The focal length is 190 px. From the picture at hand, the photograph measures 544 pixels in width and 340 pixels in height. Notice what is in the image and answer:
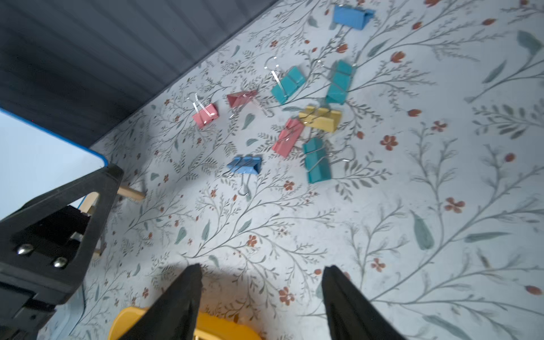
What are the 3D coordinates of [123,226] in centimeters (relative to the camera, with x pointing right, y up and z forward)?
(-31.9, -12.8, 43.7)

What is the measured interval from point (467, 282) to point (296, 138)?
211mm

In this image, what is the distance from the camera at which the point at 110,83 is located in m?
0.505

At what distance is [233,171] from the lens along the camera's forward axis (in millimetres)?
316

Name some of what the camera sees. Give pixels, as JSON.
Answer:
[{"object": "box", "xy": [126, 321]}]

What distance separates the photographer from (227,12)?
40.4 cm

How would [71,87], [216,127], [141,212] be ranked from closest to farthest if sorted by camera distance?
[216,127] → [141,212] → [71,87]

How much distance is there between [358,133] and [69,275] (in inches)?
11.81

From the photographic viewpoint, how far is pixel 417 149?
20.4 cm

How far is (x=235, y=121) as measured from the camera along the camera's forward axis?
0.351m

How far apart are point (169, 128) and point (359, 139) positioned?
40.3cm

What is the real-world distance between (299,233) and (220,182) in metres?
0.158

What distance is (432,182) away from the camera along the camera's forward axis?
0.191 meters

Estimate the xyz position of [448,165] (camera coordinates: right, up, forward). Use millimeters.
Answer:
(184, 1, 188)

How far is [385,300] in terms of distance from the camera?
0.610 feet

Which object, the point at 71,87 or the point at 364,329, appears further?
the point at 71,87

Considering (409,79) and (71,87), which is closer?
(409,79)

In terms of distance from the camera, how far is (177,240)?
1.129 ft
